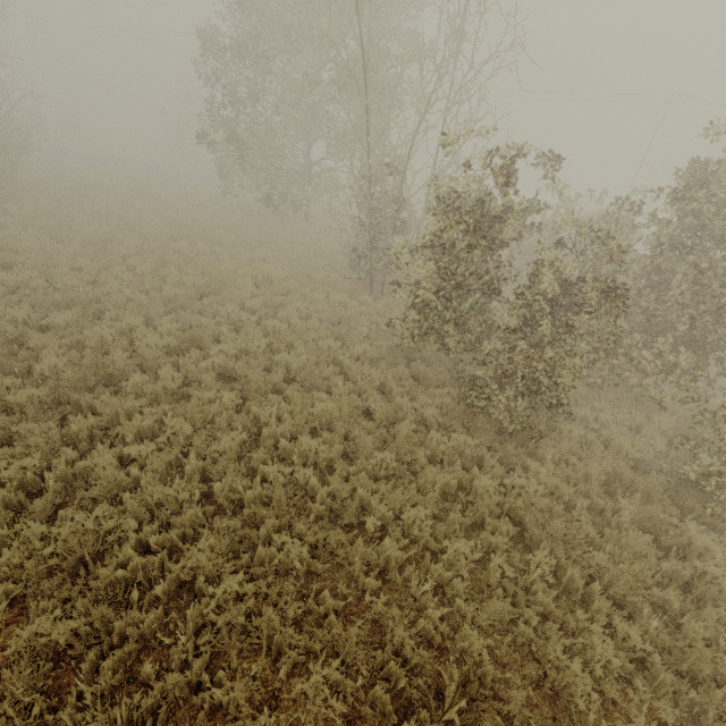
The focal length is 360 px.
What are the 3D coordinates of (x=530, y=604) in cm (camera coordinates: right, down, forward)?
(220, 316, 477)

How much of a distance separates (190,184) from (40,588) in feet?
101

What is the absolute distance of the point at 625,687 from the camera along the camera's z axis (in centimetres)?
430

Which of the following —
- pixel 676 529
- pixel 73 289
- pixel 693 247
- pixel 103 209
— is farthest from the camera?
pixel 103 209

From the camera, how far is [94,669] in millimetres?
3719

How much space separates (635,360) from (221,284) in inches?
447

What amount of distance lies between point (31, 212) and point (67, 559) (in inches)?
670

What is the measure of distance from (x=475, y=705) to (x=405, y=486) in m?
2.96

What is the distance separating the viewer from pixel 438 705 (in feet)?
12.8

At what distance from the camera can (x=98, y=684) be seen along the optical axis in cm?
354

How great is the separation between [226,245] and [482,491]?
46.8 feet

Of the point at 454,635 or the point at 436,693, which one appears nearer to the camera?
the point at 436,693

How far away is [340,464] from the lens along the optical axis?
6082mm

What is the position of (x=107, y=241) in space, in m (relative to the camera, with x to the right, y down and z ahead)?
(-9.77, -4.66, 13.86)

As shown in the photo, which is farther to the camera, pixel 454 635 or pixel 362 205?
pixel 362 205

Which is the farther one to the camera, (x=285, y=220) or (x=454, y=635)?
(x=285, y=220)

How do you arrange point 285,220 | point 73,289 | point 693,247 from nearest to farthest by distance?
point 693,247, point 73,289, point 285,220

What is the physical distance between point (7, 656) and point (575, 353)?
8437 mm

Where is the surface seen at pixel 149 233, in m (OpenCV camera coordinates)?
(-9.02, -5.48, 15.31)

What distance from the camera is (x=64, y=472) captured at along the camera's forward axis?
17.5 ft

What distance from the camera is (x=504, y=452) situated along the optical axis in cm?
703

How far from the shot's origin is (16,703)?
3.36m

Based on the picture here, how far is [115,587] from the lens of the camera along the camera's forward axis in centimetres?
420
